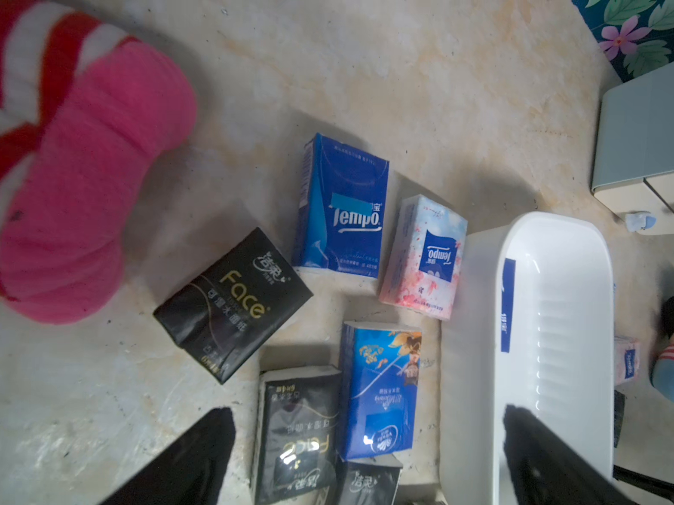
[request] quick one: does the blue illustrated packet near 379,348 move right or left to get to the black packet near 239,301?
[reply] left
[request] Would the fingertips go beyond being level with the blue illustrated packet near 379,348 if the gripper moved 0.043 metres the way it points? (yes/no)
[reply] no
